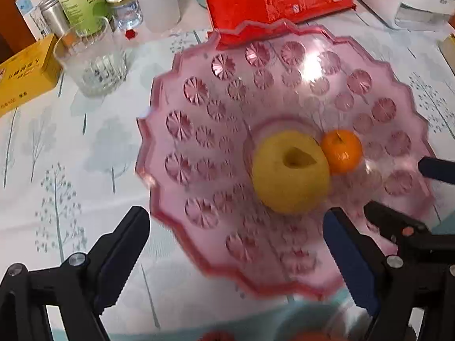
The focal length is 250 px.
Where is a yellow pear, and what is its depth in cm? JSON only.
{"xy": [290, 168], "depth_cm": 18.4}
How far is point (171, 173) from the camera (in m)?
0.19
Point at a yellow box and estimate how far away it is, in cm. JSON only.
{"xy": [32, 71], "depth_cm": 27.3}
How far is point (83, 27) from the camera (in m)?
0.28
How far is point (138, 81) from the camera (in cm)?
30.9
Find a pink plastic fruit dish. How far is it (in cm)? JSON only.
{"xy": [304, 78], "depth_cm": 27.4}
